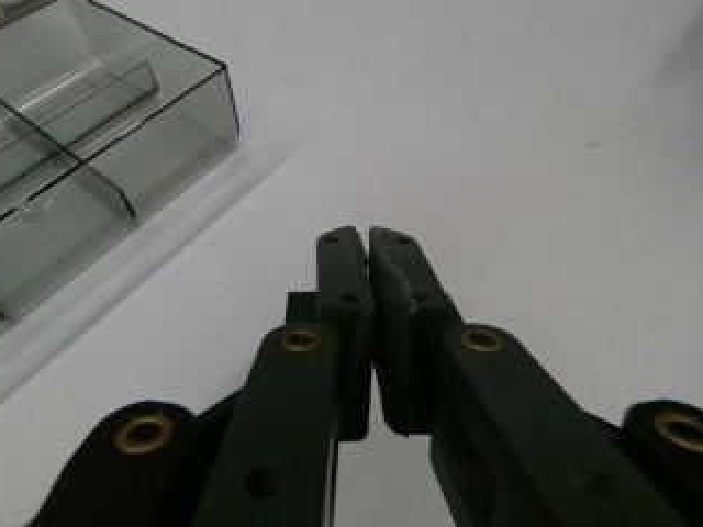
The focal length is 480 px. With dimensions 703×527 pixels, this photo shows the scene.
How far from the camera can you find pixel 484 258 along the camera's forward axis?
0.185 m

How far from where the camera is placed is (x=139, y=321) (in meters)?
0.172

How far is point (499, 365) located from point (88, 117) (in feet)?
0.709

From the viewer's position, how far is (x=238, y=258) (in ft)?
0.616

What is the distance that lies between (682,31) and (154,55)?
0.918ft

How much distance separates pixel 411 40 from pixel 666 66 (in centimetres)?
13.2

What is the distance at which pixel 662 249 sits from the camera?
0.186 m

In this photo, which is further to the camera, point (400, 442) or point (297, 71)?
point (297, 71)

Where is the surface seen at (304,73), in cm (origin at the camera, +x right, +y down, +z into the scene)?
(-2.5, -10.2, 25.4)

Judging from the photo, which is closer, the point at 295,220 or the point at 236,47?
the point at 295,220

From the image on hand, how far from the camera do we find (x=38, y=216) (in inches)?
6.03

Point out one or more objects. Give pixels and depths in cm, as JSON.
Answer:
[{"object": "box", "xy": [29, 174], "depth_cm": 20.1}]

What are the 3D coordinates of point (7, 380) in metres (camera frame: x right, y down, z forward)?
(-0.120, 0.041, 0.160)

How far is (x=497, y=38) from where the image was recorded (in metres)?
0.267

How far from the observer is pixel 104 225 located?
180 millimetres

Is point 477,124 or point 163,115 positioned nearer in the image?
point 163,115

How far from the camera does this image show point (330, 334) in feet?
0.246

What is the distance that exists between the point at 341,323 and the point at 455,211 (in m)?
0.128
